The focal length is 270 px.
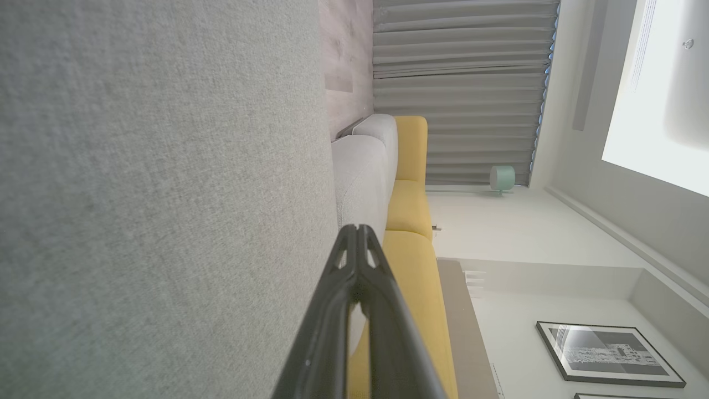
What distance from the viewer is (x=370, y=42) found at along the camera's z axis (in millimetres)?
2968

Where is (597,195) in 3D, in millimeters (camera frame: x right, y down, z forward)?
(2439, -162, 2638)

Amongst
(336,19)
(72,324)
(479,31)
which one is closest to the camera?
(72,324)

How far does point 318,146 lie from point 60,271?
9.97 inches

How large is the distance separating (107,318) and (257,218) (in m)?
0.099

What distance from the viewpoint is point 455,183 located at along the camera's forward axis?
3.726 metres

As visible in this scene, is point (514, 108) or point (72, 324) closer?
point (72, 324)

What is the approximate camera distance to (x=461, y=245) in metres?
2.202

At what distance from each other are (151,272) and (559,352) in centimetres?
203.3

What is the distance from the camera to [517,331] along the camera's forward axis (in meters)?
1.694

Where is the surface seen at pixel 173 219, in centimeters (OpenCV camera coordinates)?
(-8.4, 0.4, 12.4)

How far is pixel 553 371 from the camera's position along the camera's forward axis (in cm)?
142.4

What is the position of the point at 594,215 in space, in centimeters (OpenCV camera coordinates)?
(232.0, 3.7, 254.8)

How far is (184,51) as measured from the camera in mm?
126

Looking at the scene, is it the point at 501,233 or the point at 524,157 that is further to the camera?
the point at 524,157

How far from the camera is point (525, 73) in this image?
310.6 centimetres

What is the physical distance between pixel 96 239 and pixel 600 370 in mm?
2092

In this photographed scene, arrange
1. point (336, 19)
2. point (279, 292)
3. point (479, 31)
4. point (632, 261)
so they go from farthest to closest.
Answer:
1. point (479, 31)
2. point (632, 261)
3. point (336, 19)
4. point (279, 292)

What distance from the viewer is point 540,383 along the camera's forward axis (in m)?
1.370

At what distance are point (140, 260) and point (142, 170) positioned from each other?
37mm

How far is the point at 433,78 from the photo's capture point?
10.762 feet

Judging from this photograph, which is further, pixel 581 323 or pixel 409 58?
pixel 409 58

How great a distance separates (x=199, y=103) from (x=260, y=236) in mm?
92
